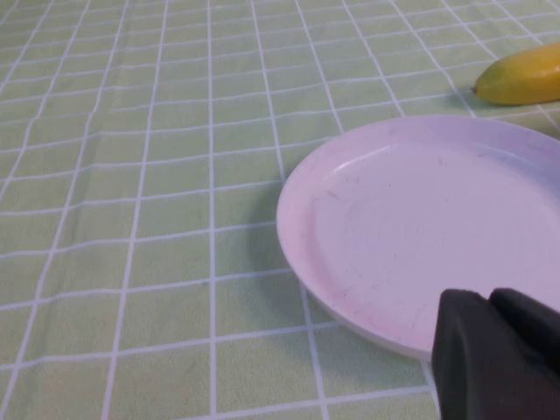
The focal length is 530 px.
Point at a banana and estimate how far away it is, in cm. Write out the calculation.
Pixel: (523, 78)
Edge pixels: (514, 54), (521, 104)
Size in pixels = sqrt((521 - 514)**2 + (104 - 54)**2) = 50 px
True size ~ 3.7 cm
Distance = focal length * true size / size in pixels = 530 * 3.7 / 50 = 39.2 cm
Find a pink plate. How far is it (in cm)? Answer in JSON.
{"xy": [407, 209], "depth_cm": 32.0}
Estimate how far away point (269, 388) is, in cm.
24.4
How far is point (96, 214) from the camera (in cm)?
35.0
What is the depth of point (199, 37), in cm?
55.0
